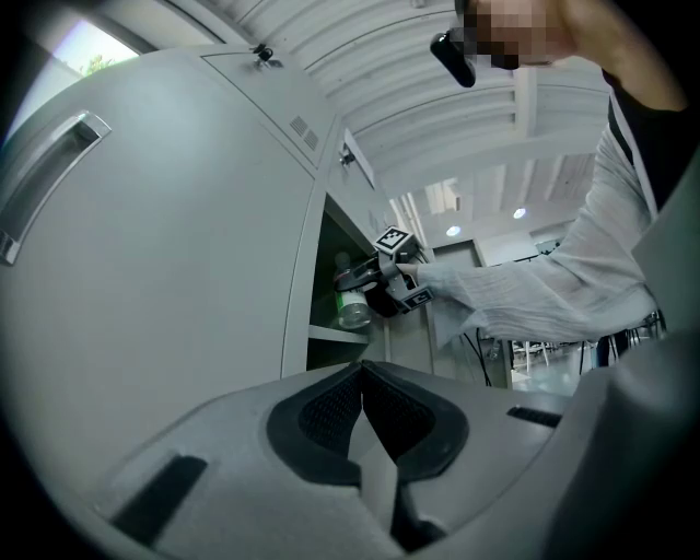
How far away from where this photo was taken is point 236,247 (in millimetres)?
115

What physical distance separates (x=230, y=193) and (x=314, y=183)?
148 millimetres

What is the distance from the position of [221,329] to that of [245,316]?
2.1 centimetres

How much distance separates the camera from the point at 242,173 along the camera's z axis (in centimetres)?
12.4

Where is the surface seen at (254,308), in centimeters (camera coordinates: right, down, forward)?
(-8.0, 2.3, 11.9)

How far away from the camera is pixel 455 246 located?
36.9cm

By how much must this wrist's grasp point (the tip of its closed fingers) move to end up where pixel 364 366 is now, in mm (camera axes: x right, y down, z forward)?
(-2, 3, -11)

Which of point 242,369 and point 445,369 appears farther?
point 445,369

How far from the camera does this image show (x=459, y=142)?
118.0cm

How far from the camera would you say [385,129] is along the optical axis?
47.28 inches

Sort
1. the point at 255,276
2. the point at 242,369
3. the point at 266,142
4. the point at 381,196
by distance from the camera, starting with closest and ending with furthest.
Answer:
the point at 242,369 < the point at 255,276 < the point at 266,142 < the point at 381,196

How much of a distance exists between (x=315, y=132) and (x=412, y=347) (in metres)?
0.498

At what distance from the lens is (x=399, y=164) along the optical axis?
1485 mm

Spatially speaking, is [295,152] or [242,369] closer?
[242,369]

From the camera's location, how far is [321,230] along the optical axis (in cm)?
33.8

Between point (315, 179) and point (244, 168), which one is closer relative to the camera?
point (244, 168)

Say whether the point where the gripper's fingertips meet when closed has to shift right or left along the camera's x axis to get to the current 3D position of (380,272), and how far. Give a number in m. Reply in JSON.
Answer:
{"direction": "right", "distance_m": 0.040}

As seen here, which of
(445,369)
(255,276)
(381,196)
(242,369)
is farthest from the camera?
(381,196)

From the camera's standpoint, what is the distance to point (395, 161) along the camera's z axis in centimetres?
147.3

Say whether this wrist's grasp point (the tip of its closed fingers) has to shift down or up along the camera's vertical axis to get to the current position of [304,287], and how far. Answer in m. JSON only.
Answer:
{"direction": "up", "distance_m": 0.046}

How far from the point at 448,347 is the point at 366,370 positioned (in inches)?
11.05

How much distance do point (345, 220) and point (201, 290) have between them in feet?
0.902

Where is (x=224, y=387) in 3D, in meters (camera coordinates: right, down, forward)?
(-0.087, 0.072, 0.082)

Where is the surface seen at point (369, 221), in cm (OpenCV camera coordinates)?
(3.8, -15.6, 42.4)

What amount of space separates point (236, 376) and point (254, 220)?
130 mm

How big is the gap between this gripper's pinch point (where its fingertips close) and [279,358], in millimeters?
76

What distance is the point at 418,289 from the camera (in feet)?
0.858
